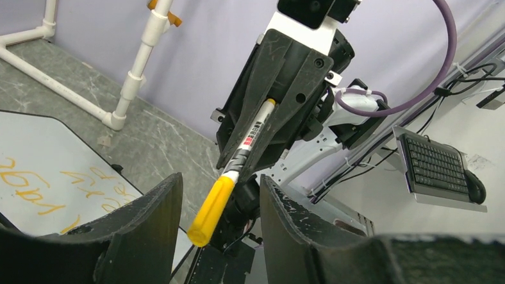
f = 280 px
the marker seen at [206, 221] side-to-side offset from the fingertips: 0.7 centimetres left.
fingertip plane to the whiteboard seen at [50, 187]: 12.7 centimetres.
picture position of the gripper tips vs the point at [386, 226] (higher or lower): Higher.
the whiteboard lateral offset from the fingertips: 26.3 centimetres left.
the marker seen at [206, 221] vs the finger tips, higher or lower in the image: Lower.
